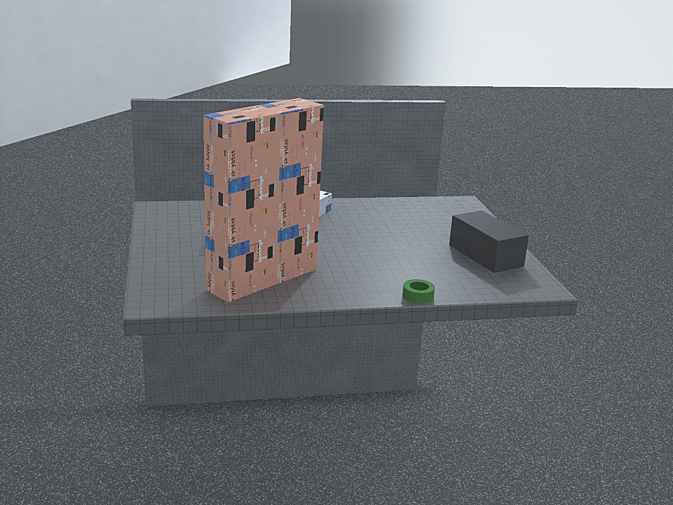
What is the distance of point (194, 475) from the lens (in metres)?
1.986

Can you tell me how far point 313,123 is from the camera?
132.3 cm

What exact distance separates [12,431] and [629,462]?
1569mm

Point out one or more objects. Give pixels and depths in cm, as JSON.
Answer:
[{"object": "box", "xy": [261, 195], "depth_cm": 129.0}]

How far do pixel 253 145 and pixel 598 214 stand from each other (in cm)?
288.4

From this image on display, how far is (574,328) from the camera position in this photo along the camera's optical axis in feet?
9.093

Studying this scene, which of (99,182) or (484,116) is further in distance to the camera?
(484,116)

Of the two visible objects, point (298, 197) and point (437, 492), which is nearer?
point (298, 197)

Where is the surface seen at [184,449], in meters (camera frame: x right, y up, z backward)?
(-0.380, -0.491, -2.077)

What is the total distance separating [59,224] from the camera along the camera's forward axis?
11.083ft

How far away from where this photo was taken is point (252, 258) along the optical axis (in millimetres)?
1318

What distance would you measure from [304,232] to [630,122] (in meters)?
4.605

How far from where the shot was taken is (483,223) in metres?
1.516

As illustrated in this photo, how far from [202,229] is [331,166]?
1.839 feet

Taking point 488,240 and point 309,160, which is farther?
point 488,240

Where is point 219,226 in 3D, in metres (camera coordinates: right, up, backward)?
(-0.180, 0.039, -1.276)

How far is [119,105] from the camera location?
5.029 metres

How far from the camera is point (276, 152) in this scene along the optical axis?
1284 mm
